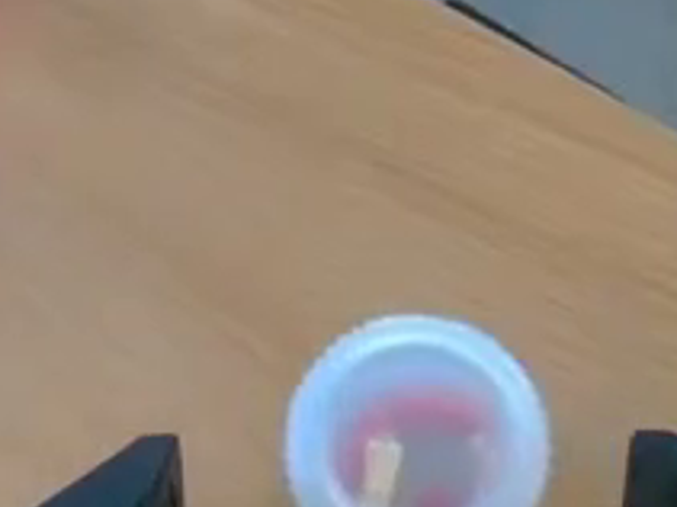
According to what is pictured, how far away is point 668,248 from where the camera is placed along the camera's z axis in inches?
7.31

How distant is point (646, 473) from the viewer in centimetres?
10.0

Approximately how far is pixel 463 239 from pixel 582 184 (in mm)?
24

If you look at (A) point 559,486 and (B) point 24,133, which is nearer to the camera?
(A) point 559,486

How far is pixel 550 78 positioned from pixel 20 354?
0.365 feet

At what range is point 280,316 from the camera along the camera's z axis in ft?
0.621

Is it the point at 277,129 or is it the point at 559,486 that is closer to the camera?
the point at 559,486

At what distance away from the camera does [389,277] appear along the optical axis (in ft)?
0.621

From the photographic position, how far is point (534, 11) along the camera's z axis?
1.006 metres

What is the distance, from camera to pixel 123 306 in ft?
0.632

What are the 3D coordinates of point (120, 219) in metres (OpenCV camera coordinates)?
(-0.042, -0.006, 0.198)

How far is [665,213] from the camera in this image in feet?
0.614

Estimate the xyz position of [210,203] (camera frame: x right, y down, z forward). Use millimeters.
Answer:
(-24, -9, 197)

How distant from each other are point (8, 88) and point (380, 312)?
0.088 meters

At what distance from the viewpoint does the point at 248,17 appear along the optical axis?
0.208 m

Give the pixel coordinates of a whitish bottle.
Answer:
(418, 454)
